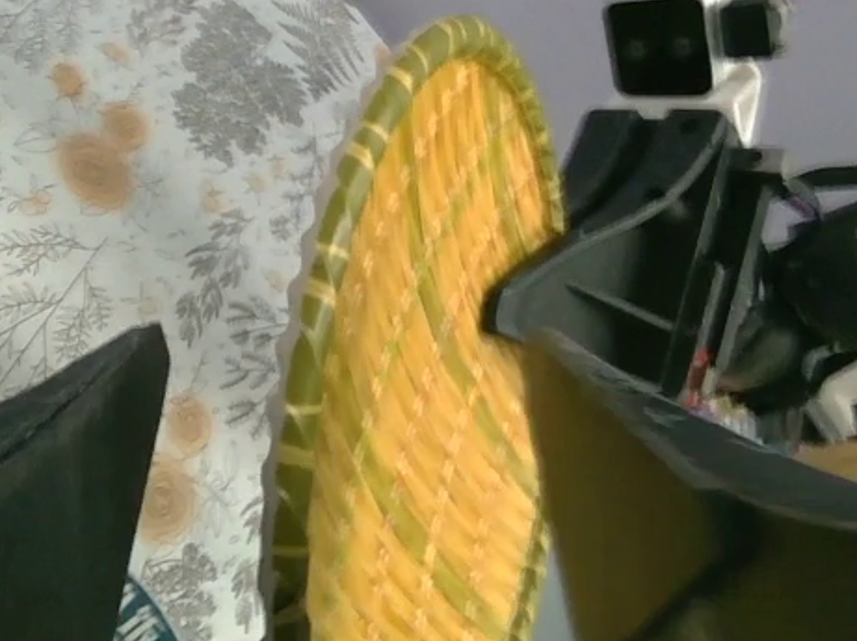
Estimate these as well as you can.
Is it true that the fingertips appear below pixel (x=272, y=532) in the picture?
No.
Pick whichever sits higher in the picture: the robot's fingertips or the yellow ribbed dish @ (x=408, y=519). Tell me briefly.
In the picture, the robot's fingertips appear higher than the yellow ribbed dish @ (x=408, y=519).
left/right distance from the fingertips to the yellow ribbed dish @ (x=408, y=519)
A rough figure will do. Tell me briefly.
Should be 15 mm to the right.
